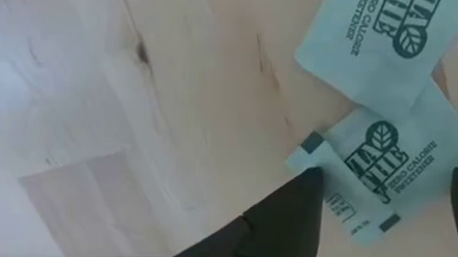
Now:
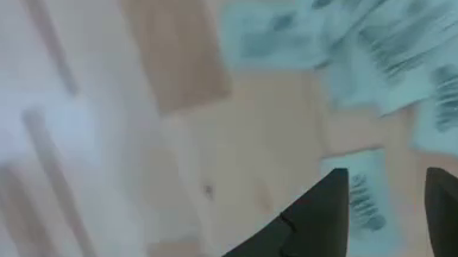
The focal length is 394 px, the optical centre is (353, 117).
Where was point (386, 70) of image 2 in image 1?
out of view
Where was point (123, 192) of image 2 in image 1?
out of view
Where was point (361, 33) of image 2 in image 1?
out of view
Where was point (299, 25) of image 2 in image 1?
out of view
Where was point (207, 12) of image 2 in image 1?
out of view
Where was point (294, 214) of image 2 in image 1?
on the gripper
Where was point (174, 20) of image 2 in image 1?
out of view
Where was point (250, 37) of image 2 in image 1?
out of view
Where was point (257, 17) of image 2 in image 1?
out of view
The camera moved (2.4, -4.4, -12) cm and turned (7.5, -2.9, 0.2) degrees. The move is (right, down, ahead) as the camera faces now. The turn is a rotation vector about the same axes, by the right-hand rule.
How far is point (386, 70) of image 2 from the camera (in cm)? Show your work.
Same point in image 1: out of view, so can't triangulate
Depth ≈ 20.2 cm
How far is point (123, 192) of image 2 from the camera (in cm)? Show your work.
Same point in image 1: out of view, so can't triangulate
Depth ≈ 23.2 cm
